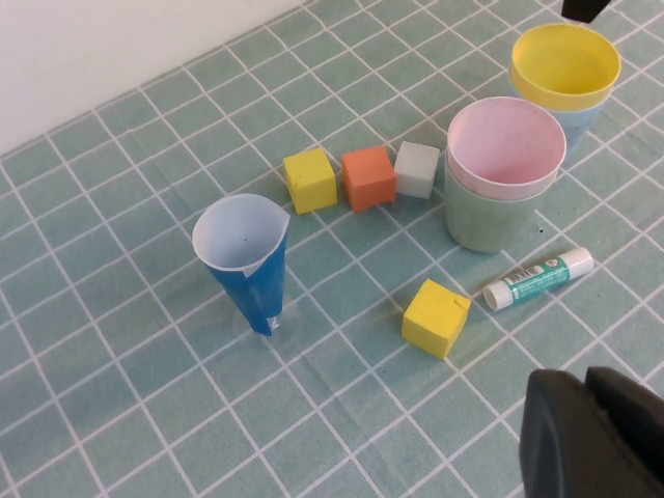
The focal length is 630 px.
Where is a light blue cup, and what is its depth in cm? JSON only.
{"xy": [239, 238], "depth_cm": 40.6}
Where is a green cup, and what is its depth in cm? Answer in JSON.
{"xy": [482, 223], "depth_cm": 44.8}
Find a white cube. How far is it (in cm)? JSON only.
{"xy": [416, 165], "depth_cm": 51.0}
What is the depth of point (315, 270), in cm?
49.4
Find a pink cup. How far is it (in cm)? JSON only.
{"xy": [505, 144], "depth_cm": 46.3}
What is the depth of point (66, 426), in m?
0.44
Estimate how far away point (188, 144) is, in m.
0.57
